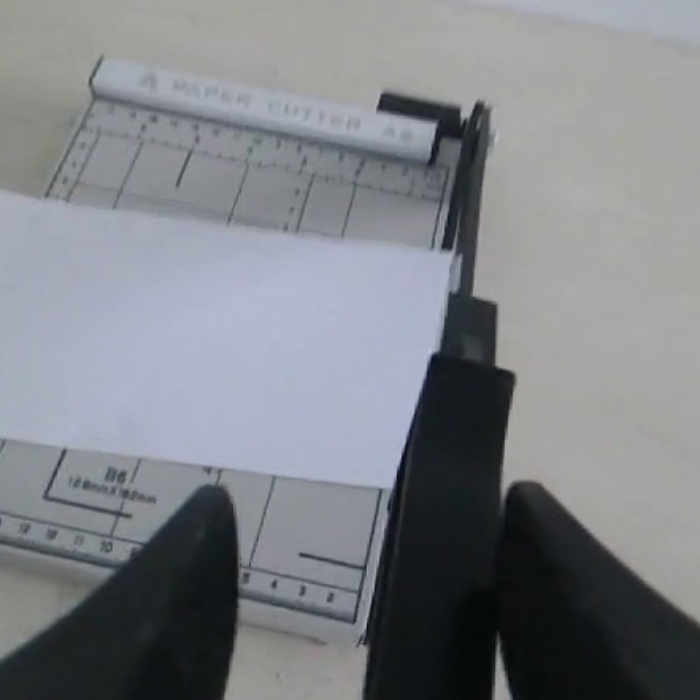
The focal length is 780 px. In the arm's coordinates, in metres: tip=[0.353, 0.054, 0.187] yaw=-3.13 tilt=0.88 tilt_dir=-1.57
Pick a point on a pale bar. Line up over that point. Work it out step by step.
Pale bar: at (261, 107)
Spot straight below the gripper: (344, 682)
Error right in the image ≈ -0.048 m
Error up in the image ≈ 0.254 m
Image right, in the arm's axes = (cos(yaw), sin(yaw)) = (cos(-3.13), sin(-3.13)) = (-1.000, -0.012)
Image up, in the arm's axes = (-sin(yaw), cos(yaw)) = (0.012, -1.000)
Move = error right · image right + error up · image up = -0.048 · (-1.000, -0.012) + 0.254 · (0.012, -1.000) = (0.051, -0.253) m
Target = tip + move = (0.353, 0.054) + (0.051, -0.253) = (0.404, -0.199) m
Length of the move = √(0.051² + (-0.253)²) = 0.258 m
Already lined up (within 0.02 m)? 0.258 ≥ 0.02, so no
